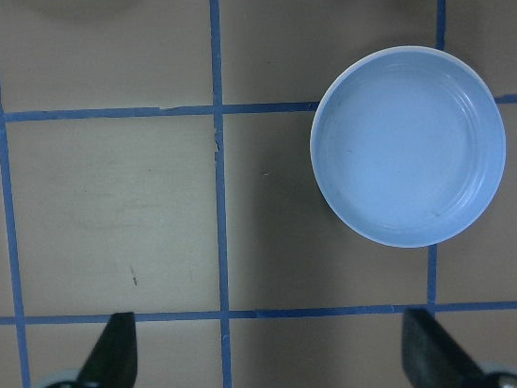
1. Say how the jaws should travel, in their own frame, to arrive at the light blue plate near column 409, row 142.
a) left 176 mm, down 45 mm, forward 319 mm
b) left 176 mm, up 45 mm, forward 319 mm
c) right 176 mm, up 45 mm, forward 319 mm
d) right 176 mm, down 45 mm, forward 319 mm
c) right 176 mm, up 45 mm, forward 319 mm
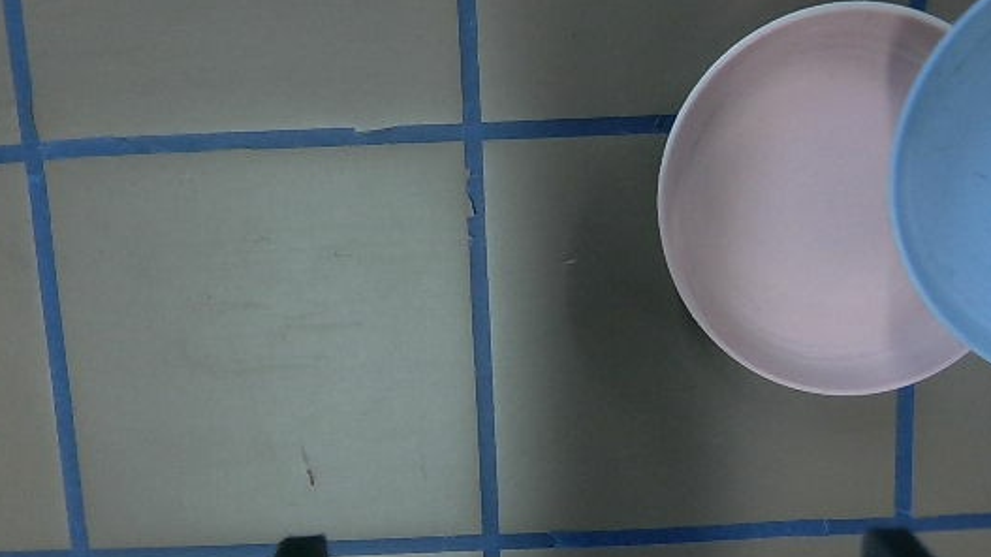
2. Say how the jaws should travel, in their own frame, to arrive at the pink plate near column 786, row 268.
a) right 129 mm, up 6 mm, forward 317 mm
b) left 129 mm, up 6 mm, forward 317 mm
a) right 129 mm, up 6 mm, forward 317 mm
